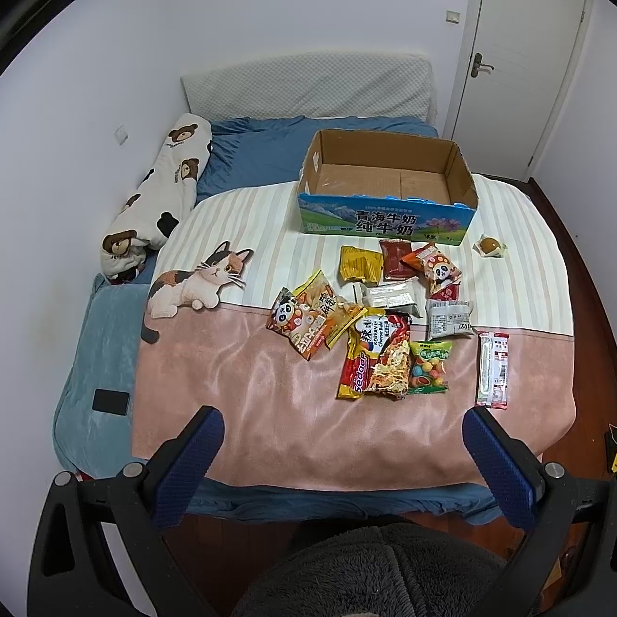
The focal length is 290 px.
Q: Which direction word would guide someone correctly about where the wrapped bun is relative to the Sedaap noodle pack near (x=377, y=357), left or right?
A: right
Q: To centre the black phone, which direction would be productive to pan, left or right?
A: left
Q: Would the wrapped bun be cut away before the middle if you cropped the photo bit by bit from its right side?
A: yes
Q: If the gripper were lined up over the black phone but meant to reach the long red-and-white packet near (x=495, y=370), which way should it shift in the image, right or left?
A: right
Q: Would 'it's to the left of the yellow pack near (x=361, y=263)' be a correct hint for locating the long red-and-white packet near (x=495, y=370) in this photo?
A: no
